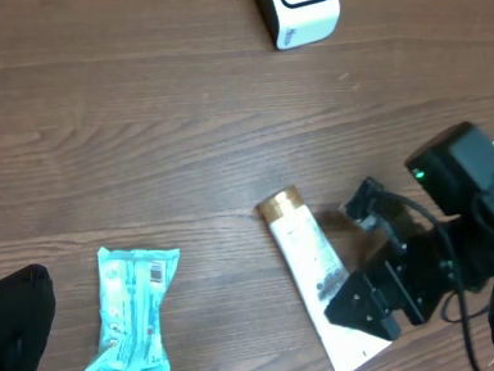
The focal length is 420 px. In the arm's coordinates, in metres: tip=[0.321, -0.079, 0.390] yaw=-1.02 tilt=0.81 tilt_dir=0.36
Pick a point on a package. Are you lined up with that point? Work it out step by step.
Package: pixel (136, 272)
Going straight down, the gripper lands at: (193, 286)
Gap right in the image ≈ -0.061 m
Gap up in the image ≈ 0.013 m
Image right, in the arm's axes = (cos(yaw), sin(yaw)) = (cos(-1.02), sin(-1.02)) = (0.523, -0.852)
Image up, in the arm's axes = (-sin(yaw), cos(yaw)) = (0.852, 0.523)
Move = gap right · image right + gap up · image up = -0.061 · (0.523, -0.852) + 0.013 · (0.852, 0.523) = (-0.021, 0.059) m
Goal = tip + move = (0.321, -0.079) + (-0.021, 0.059) = (0.300, -0.020) m
Distance to move = √((-0.021)² + 0.059²) = 0.063 m
Lined up (within 0.02 m)? 0.063 ≥ 0.02, so no
